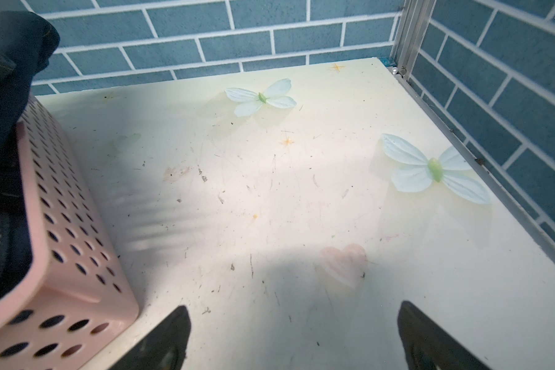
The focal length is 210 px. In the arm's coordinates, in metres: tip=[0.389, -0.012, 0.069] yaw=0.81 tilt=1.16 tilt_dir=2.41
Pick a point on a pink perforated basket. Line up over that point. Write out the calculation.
Pink perforated basket: pixel (69, 307)
Where the gripper would land: (293, 334)
Gap right in the picture ≈ -0.107 m
Gap up in the picture ≈ 0.004 m
Picture right, in the arm's axes = (cos(yaw), sin(yaw)) = (cos(0.81), sin(0.81)) = (0.689, 0.724)
Picture up, in the arm's axes = (-sin(yaw), cos(yaw)) = (-0.724, 0.689)
Move = gap right × picture right + gap up × picture up = -0.107 × (0.689, 0.724) + 0.004 × (-0.724, 0.689) = (-0.077, -0.075) m
New position = tip + move = (0.389, -0.012) + (-0.077, -0.075) = (0.312, -0.087) m
Length of the move = √((-0.077)² + (-0.075)²) = 0.107 m
Lined up before the move (within 0.02 m)? 0.107 ≥ 0.02, so no
